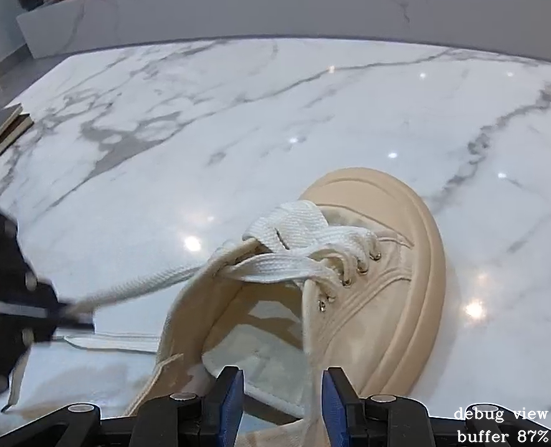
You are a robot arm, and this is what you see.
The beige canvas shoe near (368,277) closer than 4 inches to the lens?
nope
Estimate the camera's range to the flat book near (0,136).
22.8 inches
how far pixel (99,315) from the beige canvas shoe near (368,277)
8.0 inches
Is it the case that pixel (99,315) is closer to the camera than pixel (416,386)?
nope
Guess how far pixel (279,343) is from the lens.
8.1 inches
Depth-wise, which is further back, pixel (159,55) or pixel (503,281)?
pixel (159,55)
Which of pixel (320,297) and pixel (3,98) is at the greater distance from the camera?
pixel (3,98)
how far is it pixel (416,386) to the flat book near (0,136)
24.5 inches
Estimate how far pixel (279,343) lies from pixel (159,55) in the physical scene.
23.2 inches
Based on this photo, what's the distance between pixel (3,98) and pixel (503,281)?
96.2 inches
